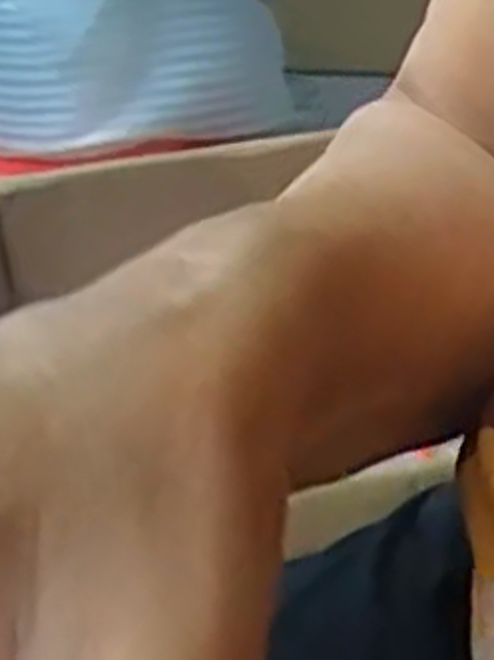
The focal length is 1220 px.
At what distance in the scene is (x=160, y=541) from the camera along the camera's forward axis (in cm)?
14.0

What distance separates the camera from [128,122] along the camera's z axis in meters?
1.06

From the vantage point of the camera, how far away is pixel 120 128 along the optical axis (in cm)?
106.3

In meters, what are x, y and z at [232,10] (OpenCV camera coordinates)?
(-0.014, -0.278, 1.045)

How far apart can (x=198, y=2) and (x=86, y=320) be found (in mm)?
907

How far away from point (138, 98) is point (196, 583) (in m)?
0.95

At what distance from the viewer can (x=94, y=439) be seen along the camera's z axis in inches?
5.69

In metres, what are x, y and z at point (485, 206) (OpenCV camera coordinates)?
(0.061, -0.032, 0.311)

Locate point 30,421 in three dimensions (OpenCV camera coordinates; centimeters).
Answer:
(-2.5, 1.0, 14.4)

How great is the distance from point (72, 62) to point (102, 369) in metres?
0.90

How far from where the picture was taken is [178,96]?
106.9 cm

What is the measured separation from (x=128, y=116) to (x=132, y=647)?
958mm

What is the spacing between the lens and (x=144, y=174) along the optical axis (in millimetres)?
993

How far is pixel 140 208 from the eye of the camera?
99.8cm

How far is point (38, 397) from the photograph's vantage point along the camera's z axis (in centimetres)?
14.7

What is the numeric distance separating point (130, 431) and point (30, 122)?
925 mm

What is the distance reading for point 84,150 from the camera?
1.05 meters
